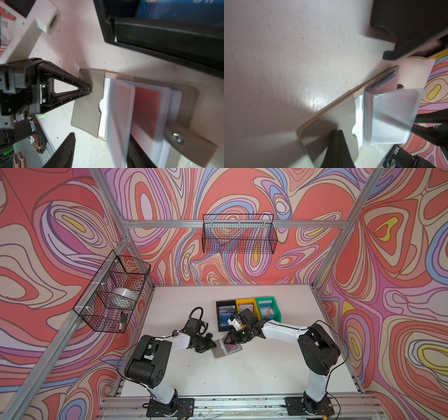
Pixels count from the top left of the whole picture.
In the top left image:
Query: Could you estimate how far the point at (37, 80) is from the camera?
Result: The point at (37, 80) sits about 111mm away.
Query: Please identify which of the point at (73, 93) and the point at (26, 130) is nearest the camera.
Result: Looks like the point at (73, 93).
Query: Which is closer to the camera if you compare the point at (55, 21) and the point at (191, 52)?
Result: That's the point at (191, 52).
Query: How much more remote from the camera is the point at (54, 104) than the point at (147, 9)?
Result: The gap is 26mm.
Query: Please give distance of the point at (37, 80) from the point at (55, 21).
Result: 79mm or so.
